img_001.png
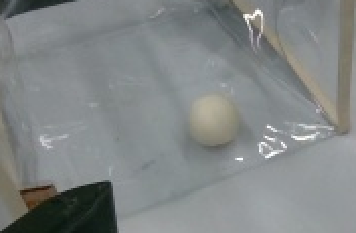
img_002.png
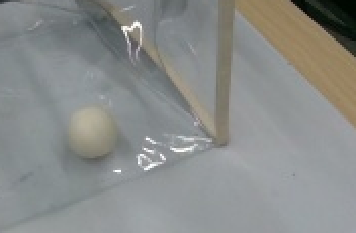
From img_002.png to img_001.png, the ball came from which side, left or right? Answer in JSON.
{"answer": "left"}
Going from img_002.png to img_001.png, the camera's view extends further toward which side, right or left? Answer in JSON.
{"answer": "left"}
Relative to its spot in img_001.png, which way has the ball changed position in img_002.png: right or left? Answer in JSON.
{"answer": "left"}
